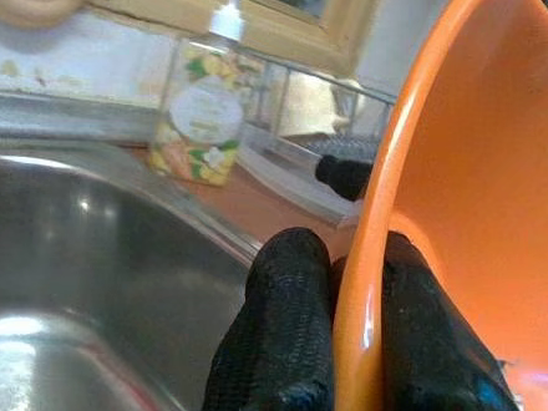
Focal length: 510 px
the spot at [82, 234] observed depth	16 in
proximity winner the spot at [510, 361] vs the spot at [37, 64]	The spot at [510, 361]
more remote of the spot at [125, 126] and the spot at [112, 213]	The spot at [125, 126]
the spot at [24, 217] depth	15 in
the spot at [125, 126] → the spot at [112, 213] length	5 in
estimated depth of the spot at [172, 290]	15 in
